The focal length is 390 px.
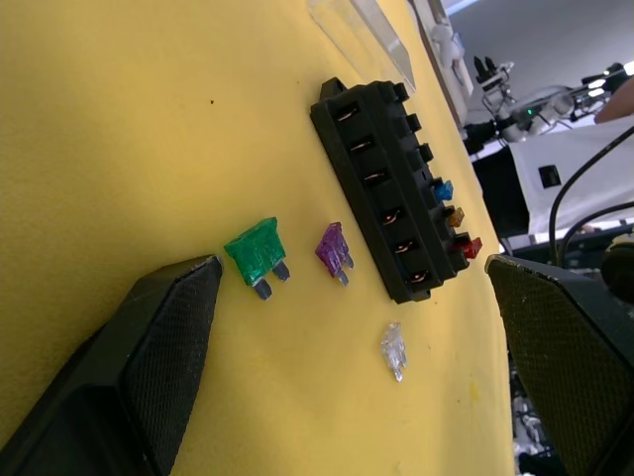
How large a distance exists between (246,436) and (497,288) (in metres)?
0.071

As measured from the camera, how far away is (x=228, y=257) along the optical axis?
10.2 centimetres

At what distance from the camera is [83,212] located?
0.076m

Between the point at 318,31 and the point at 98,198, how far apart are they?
16.8 cm

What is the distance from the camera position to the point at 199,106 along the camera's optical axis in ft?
0.364

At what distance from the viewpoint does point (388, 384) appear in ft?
0.512

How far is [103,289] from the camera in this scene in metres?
0.075

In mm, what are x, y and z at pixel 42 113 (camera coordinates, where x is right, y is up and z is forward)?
(-54, 24, 74)

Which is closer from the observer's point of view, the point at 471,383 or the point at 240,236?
the point at 240,236

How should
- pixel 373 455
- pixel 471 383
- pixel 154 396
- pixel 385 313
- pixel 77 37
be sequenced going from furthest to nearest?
pixel 471 383 > pixel 385 313 > pixel 373 455 > pixel 77 37 > pixel 154 396

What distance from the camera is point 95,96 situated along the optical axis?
0.085 metres

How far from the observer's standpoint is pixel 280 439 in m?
0.099

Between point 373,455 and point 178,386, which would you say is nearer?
point 178,386

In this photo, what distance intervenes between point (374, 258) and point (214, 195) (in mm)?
93

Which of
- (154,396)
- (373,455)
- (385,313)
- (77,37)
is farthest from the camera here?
(385,313)

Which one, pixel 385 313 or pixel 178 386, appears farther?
pixel 385 313

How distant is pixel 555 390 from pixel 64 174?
0.102 meters

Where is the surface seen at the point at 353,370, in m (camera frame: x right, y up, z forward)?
(0.012, -0.047, 0.137)

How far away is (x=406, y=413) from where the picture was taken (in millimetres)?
161

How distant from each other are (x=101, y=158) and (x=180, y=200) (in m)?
0.020

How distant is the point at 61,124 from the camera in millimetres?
77

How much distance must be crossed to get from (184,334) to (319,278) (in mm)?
67

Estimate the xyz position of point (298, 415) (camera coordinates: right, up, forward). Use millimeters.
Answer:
(-6, -49, 106)
